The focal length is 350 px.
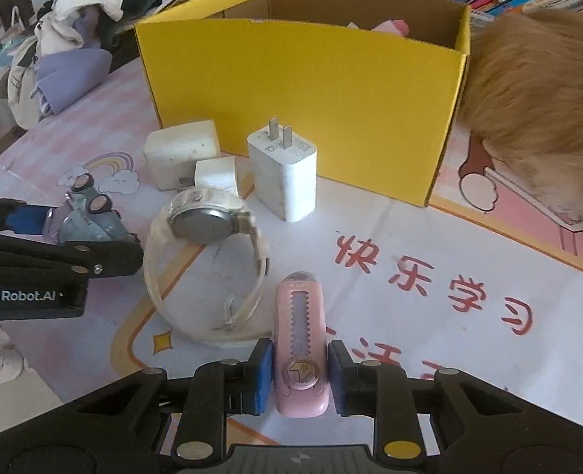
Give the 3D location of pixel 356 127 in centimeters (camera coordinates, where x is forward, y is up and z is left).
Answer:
(21.7, 7.1, -4.1)

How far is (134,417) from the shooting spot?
0.061 meters

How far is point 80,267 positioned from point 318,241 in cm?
14.5

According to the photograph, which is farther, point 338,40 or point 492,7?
point 492,7

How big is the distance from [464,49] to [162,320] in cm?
23.3

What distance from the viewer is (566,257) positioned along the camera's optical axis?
20.9 centimetres

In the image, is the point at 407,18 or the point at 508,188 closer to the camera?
the point at 508,188

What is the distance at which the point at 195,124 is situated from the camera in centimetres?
25.0

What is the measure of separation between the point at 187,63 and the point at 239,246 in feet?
0.468

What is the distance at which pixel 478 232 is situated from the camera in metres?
0.227

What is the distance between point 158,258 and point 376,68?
7.00 inches

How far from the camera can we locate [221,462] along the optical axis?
0.170 ft

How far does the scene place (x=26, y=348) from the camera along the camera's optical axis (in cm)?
17.8

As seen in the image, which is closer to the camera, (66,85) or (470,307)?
(470,307)

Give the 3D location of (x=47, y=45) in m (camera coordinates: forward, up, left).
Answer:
(0.410, 0.323, 0.396)

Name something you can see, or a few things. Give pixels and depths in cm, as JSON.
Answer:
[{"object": "pink utility knife", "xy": [300, 328], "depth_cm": 14.4}, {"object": "pale-strapped watch", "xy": [206, 228], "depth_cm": 20.6}]

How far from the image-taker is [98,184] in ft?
0.910

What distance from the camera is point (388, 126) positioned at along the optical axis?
0.675 feet
